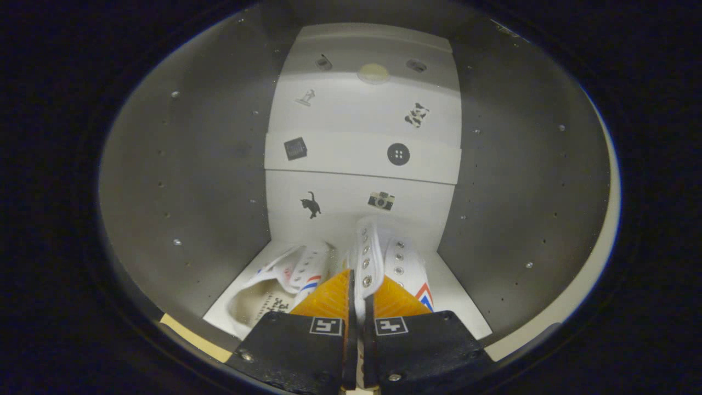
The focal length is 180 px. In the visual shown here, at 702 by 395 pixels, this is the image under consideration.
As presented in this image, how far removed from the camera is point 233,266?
19.8cm

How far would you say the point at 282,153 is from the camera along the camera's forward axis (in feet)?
0.88

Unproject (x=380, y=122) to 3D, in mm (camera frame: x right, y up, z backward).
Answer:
(40, 150, -258)

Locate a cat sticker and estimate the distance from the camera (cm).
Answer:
(311, 204), 29.7 cm

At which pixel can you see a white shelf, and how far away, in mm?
(362, 156), 273 mm

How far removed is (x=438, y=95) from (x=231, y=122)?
335 mm

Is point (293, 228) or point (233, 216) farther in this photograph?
point (293, 228)

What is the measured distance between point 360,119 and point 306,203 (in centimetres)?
18.1

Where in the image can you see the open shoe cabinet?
(181,181)

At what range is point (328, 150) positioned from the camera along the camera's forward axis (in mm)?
269

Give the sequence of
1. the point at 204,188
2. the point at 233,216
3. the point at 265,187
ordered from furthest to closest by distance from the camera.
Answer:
the point at 265,187, the point at 233,216, the point at 204,188

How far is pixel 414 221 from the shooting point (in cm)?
31.1

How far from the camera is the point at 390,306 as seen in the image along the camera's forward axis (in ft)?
0.29

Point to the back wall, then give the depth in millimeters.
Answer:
(351,206), 299 millimeters

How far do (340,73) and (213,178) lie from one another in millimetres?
276

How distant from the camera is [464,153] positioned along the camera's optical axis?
10.22 inches

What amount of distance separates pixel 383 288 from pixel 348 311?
0.04 m

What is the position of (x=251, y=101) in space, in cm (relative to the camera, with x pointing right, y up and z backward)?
(-15.4, 17.4, -18.9)

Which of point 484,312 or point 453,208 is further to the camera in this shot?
point 453,208

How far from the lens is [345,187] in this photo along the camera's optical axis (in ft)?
0.95

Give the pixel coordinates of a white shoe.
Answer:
[378, 258]

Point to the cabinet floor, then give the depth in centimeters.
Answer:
[460, 307], 18.3 centimeters

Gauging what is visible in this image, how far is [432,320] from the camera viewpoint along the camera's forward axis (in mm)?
63
